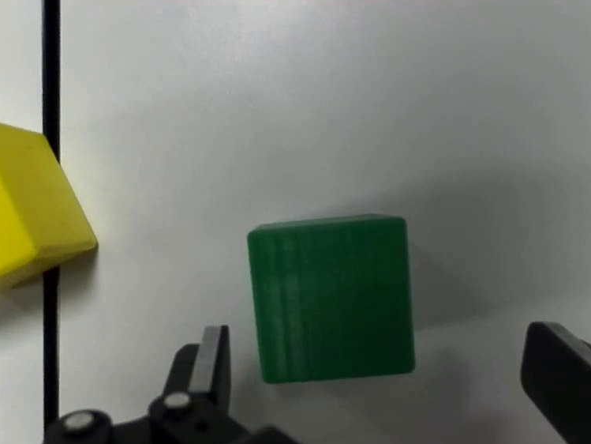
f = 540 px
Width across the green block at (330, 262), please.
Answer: 0.048m.
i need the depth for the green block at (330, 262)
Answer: 0.166m.
